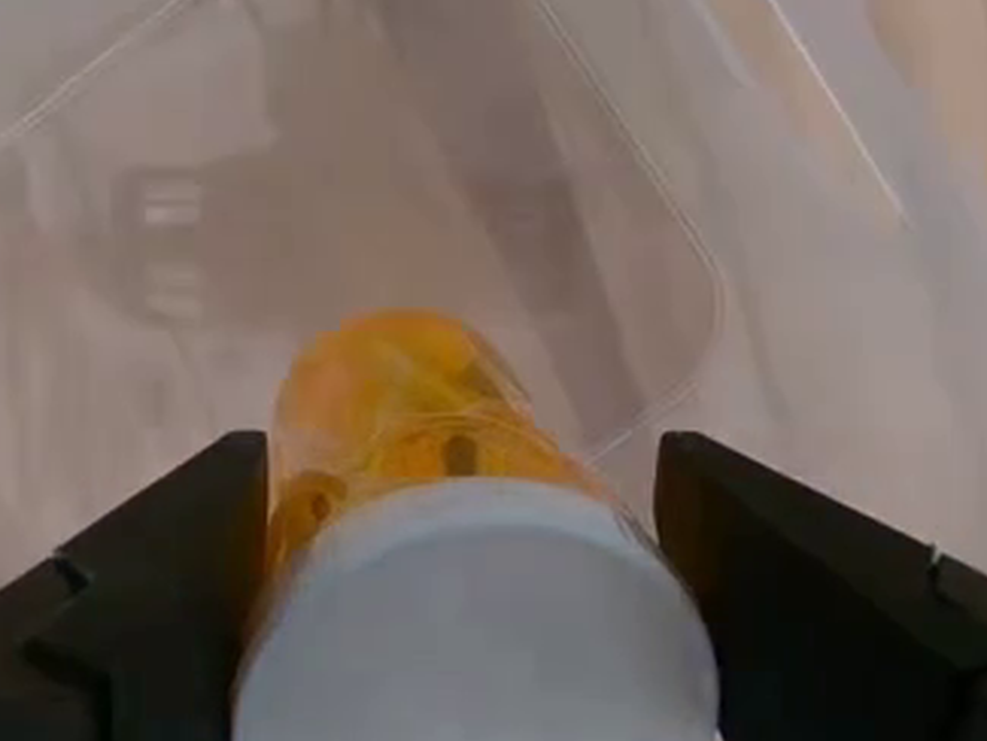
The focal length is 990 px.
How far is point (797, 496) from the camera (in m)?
0.09
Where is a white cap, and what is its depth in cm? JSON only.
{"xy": [481, 693], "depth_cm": 8.4}
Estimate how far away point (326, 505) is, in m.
0.09
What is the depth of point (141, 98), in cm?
18.1
